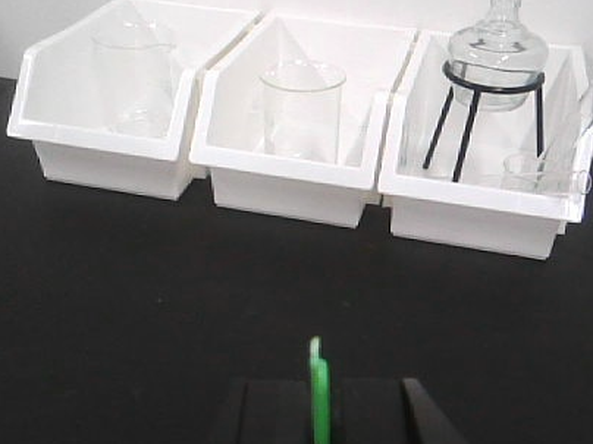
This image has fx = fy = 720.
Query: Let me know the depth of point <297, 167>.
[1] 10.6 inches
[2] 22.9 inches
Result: [2]
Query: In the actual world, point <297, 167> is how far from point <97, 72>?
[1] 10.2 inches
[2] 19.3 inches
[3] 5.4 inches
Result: [1]
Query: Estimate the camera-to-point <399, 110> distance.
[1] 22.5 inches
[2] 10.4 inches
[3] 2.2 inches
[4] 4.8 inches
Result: [1]
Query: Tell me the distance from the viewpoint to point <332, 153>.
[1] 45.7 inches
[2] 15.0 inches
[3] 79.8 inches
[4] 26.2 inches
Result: [4]
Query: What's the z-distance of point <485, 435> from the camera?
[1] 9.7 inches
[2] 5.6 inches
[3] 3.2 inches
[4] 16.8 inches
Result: [4]
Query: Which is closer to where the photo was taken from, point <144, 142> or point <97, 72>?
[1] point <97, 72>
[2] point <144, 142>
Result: [2]
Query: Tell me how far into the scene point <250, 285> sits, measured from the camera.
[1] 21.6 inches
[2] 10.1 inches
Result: [1]
